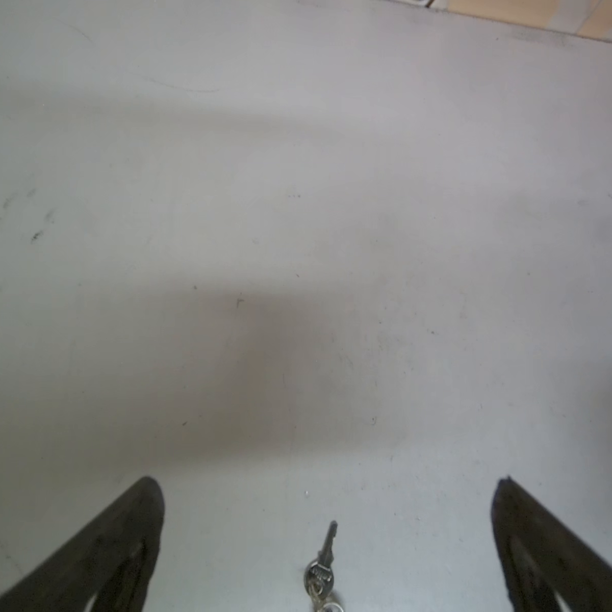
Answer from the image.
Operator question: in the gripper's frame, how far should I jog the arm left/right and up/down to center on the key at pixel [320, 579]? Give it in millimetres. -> left by 3; down by 108
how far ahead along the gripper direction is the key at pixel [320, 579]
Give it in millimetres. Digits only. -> 37
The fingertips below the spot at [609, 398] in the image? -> yes
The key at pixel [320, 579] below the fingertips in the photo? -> yes
